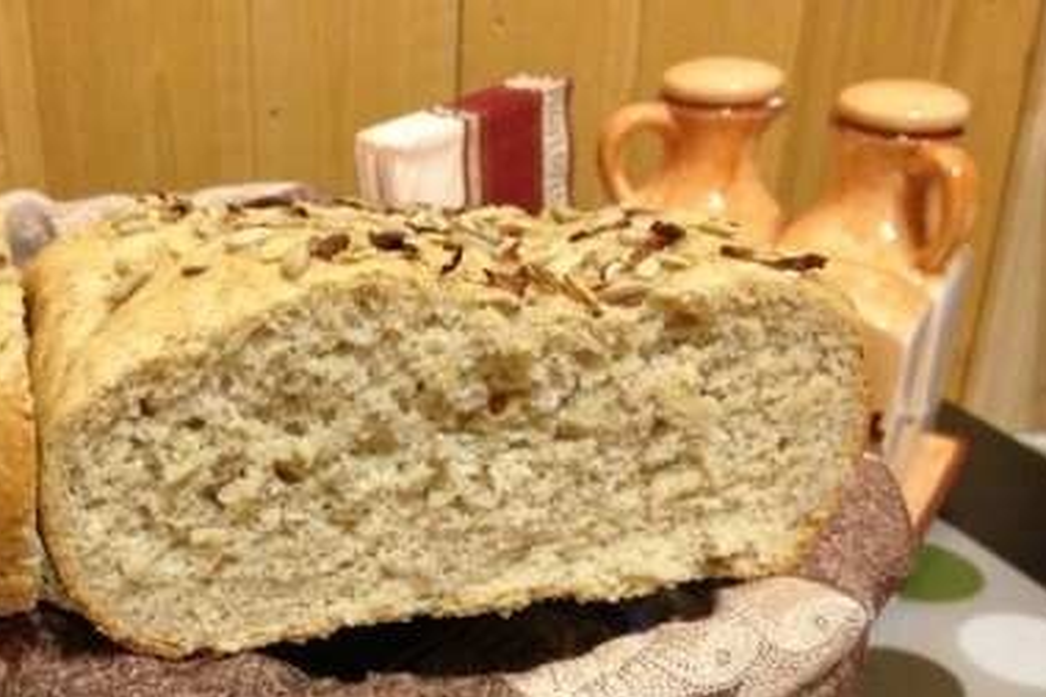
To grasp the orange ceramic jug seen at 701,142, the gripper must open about 57 mm.
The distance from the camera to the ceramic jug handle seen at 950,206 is 582 mm.
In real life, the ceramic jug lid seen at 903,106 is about 35 mm long.
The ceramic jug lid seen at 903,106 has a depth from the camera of 587 mm.
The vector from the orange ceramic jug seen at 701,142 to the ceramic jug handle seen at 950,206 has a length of 73 mm.
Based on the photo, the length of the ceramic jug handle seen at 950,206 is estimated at 34 mm.
